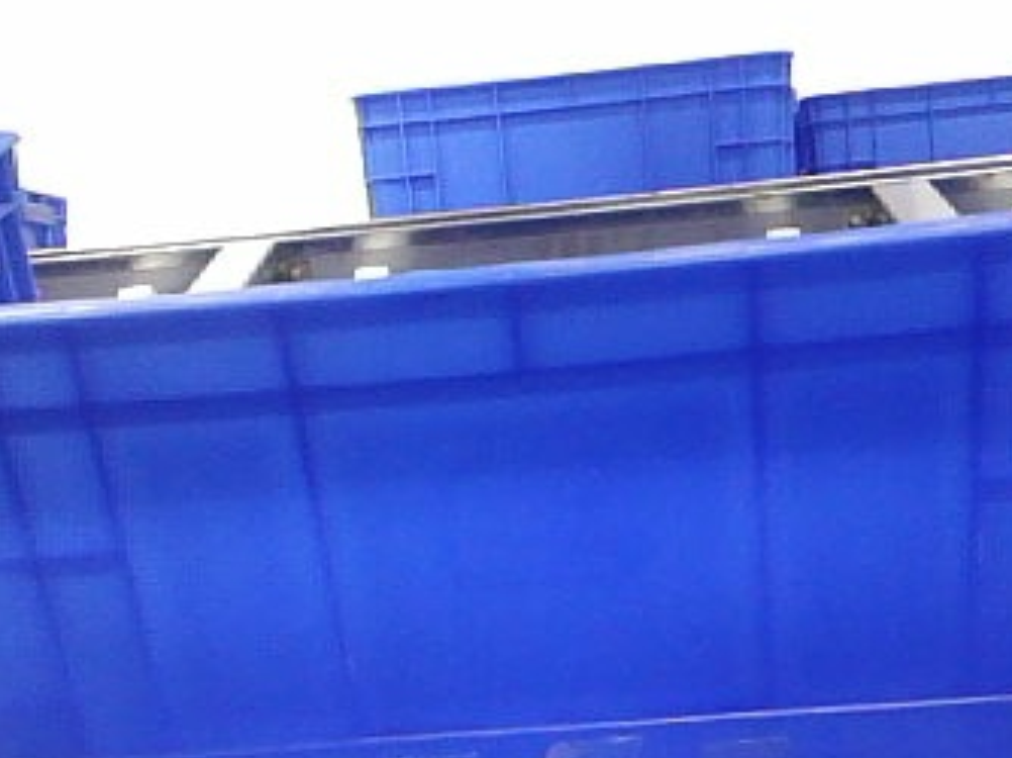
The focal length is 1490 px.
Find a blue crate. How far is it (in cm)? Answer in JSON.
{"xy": [686, 125], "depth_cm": 148.0}
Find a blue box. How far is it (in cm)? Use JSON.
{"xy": [995, 589], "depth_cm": 47.0}
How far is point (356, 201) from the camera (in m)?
1.59
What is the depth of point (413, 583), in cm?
47.6
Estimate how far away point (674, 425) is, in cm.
45.0
